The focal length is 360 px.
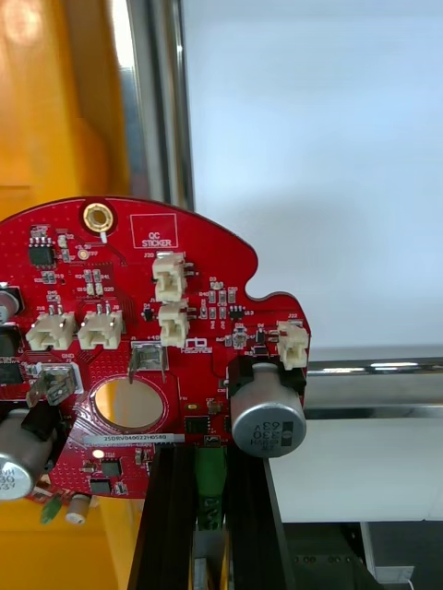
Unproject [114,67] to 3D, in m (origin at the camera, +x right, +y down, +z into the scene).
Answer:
(-0.041, -0.092, 0.151)

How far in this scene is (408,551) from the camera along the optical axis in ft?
1.939

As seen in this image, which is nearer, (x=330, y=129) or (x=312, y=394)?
(x=330, y=129)

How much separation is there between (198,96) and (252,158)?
0.128 ft

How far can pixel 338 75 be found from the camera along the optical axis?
16.8 centimetres

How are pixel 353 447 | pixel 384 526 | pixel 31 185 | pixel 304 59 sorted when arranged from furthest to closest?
pixel 384 526 > pixel 353 447 > pixel 31 185 > pixel 304 59

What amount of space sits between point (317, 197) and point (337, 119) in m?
0.039

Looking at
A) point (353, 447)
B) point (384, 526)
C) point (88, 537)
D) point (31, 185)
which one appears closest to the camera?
point (31, 185)

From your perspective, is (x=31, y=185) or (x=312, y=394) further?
(x=312, y=394)

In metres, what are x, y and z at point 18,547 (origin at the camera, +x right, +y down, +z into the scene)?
(-0.172, 0.232, 0.318)

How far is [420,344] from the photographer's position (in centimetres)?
23.5

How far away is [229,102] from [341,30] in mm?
58

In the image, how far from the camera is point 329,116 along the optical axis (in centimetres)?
17.5

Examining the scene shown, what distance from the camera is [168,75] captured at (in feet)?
0.536

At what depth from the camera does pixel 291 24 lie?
0.159 m

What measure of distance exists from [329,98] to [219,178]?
2.55 inches

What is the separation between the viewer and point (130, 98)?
15.5cm

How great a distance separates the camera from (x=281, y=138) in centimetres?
18.0

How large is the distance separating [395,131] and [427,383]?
0.154 m

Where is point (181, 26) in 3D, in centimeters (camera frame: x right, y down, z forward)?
(-1.4, -11.6, 15.9)

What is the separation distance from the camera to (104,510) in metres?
0.209

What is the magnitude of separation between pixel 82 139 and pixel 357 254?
16.0cm

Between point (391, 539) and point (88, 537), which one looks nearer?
point (88, 537)
